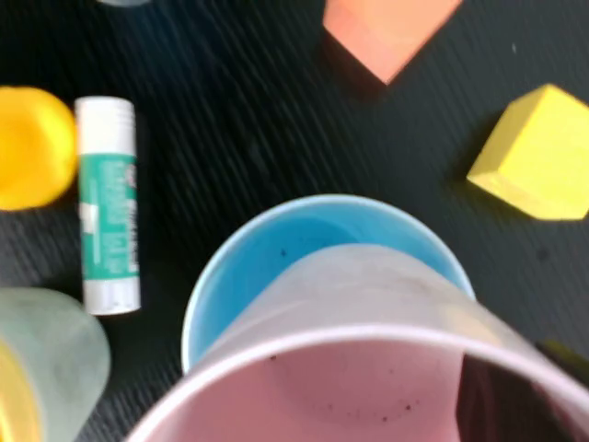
- What's the camera depth reading for the spot at pixel <173, 25> (metres)?
= 0.224
- Find the depth of the spot at pixel <167, 238>. Give it in metres.
= 0.226
- Depth of the spot at pixel <526, 315> from the viewer (metres)?
= 0.229
